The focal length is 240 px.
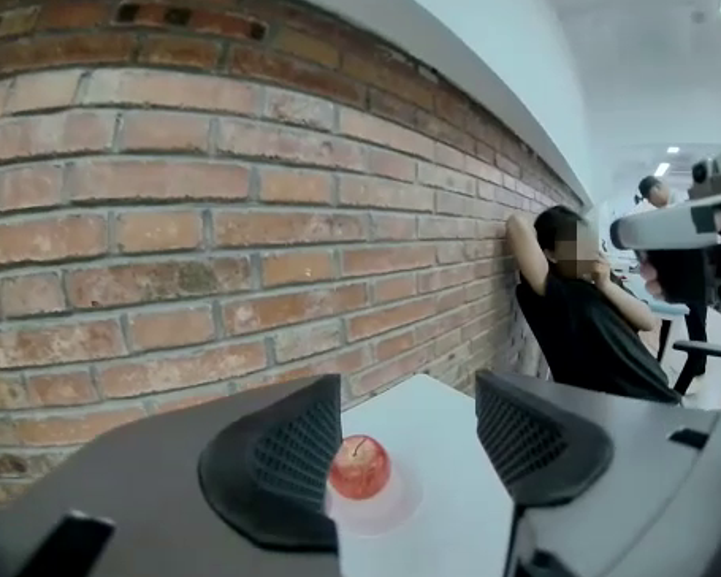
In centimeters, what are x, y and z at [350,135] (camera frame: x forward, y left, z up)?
(34.7, 2.4, 24.7)

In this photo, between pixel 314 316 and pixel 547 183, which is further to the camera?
pixel 547 183

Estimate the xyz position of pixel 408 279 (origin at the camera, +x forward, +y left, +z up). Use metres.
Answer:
(0.470, -0.094, 0.017)

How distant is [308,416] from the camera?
8.1 centimetres

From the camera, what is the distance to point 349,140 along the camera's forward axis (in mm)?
348

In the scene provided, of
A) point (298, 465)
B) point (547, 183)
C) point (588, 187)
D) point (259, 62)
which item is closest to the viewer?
point (298, 465)

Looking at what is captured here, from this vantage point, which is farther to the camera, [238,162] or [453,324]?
[453,324]

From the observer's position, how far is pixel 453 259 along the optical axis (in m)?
0.545

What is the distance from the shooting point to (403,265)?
1.503 feet

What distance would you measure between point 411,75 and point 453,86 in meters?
0.161

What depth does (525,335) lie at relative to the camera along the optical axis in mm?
965

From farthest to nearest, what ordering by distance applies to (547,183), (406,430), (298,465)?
1. (547,183)
2. (406,430)
3. (298,465)

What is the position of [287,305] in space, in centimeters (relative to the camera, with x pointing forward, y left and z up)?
(35.0, 10.6, -2.5)

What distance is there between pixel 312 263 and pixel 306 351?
0.136m

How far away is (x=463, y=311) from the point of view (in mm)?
604

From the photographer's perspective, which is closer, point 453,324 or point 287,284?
point 287,284

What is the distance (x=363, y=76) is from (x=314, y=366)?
1.643 feet

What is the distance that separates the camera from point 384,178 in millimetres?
398

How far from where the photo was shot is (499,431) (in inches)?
2.83

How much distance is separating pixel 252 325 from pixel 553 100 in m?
1.190

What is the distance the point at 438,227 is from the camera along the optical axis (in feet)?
1.626

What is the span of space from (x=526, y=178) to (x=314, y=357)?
100.2 centimetres

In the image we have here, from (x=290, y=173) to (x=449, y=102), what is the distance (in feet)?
1.440
